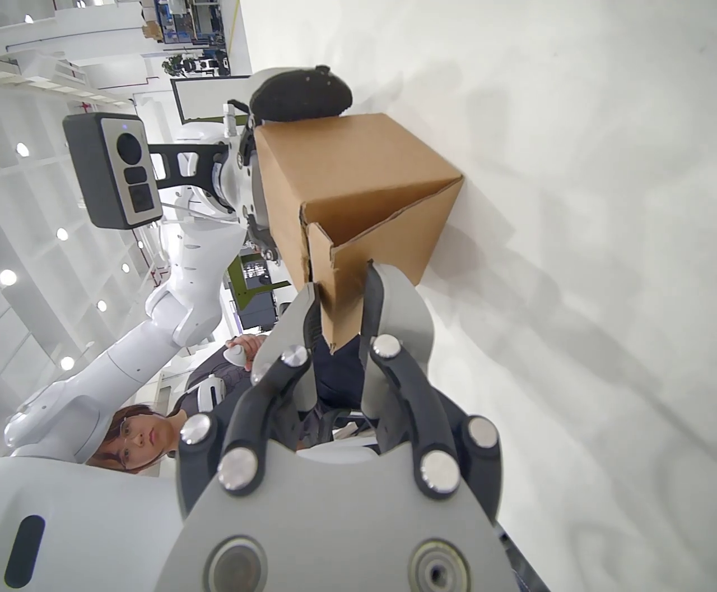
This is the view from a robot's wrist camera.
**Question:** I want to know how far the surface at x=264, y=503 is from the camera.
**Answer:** 51 mm

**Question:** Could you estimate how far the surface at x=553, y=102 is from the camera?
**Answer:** 78 mm

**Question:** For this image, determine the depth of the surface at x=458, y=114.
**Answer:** 114 mm

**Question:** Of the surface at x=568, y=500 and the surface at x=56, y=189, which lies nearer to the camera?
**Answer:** the surface at x=568, y=500

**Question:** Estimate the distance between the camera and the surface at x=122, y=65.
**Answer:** 4601 mm

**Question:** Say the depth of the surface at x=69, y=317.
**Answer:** 4180 mm

